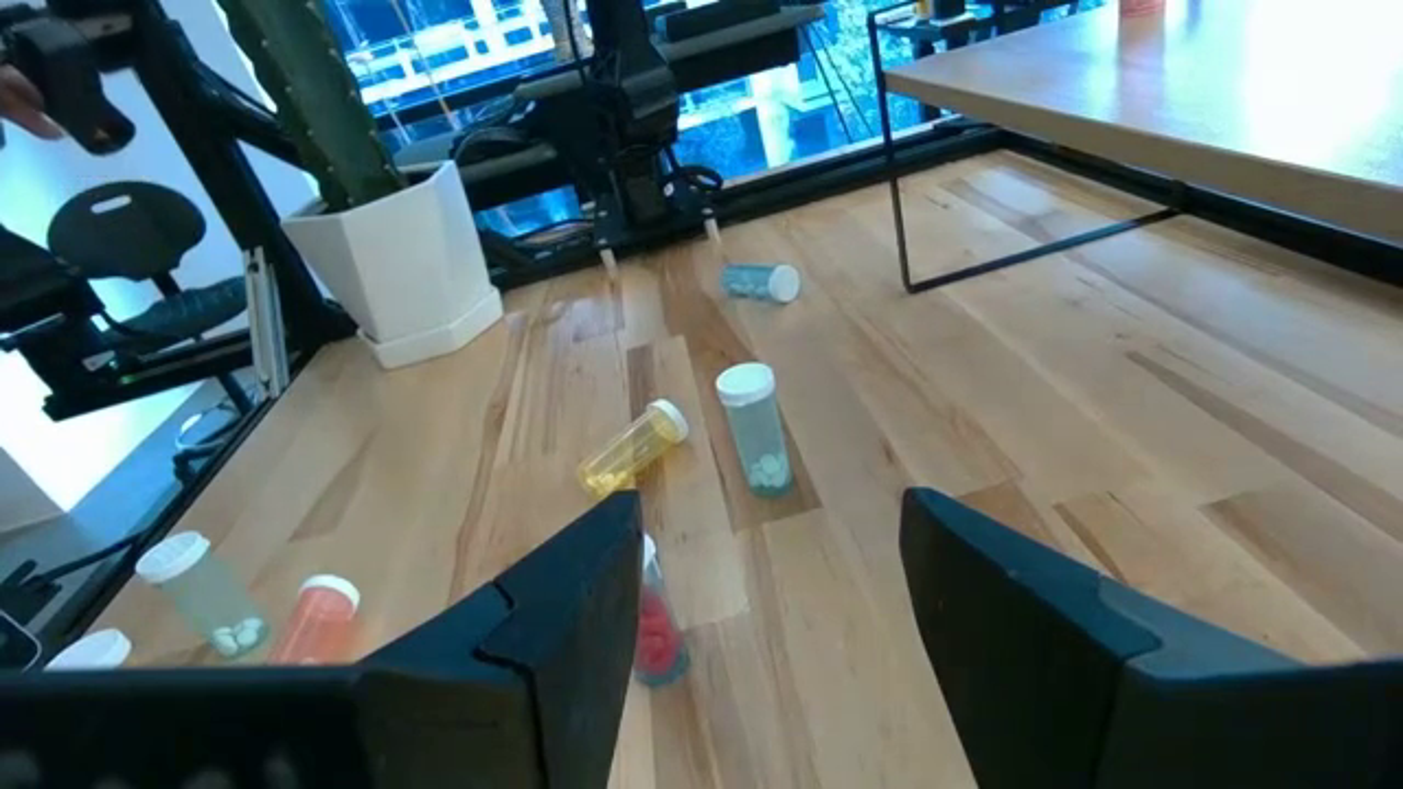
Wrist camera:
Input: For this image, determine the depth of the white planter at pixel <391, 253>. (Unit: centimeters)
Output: around 55.5cm
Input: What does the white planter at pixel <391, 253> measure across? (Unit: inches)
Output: around 4.9in
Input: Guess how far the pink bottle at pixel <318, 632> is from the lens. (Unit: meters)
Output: around 0.319m
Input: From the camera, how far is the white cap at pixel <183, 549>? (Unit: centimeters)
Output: around 31.7cm
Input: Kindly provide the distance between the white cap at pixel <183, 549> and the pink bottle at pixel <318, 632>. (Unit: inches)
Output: around 2.8in
